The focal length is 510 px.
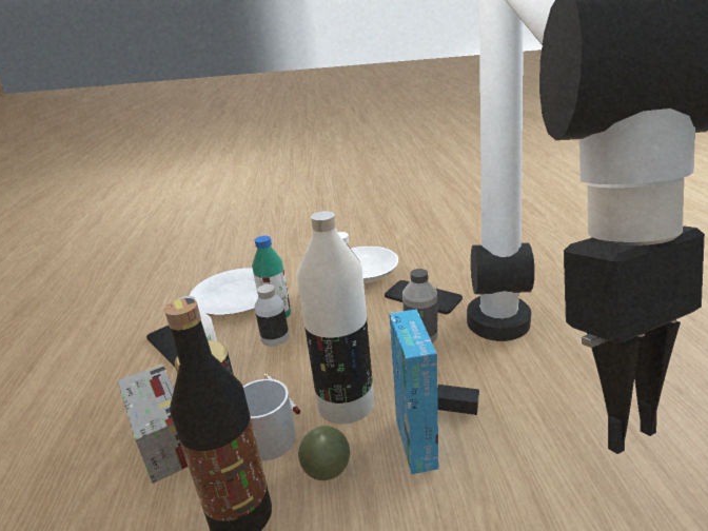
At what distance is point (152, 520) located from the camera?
2.098 feet

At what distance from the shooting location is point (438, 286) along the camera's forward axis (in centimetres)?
107.7

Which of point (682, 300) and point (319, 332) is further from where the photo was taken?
point (319, 332)

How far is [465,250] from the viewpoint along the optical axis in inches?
47.87

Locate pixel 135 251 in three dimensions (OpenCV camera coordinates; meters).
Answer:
(-0.575, -0.037, 1.377)

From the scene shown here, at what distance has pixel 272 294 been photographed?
908mm

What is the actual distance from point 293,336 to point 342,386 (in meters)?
0.265

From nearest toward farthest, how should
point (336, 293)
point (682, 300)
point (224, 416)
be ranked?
point (682, 300)
point (224, 416)
point (336, 293)

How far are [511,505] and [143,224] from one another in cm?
130.7

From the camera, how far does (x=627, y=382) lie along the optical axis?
0.344 meters

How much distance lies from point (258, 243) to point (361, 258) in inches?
12.27

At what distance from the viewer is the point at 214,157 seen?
2.185 meters

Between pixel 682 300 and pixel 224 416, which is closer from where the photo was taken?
pixel 682 300

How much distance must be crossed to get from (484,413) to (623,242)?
1.581ft

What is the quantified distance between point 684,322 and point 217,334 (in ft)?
2.820

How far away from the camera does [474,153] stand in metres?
1.939

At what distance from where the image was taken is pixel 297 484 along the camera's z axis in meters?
0.665

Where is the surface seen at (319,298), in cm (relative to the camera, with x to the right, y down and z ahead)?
(-4.3, 4.2, 65.4)

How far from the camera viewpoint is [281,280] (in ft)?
3.236

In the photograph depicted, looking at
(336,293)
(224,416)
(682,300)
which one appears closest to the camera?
(682,300)

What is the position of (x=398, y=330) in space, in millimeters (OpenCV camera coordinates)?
(55, 79, 621)

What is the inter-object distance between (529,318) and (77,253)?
116.8 cm
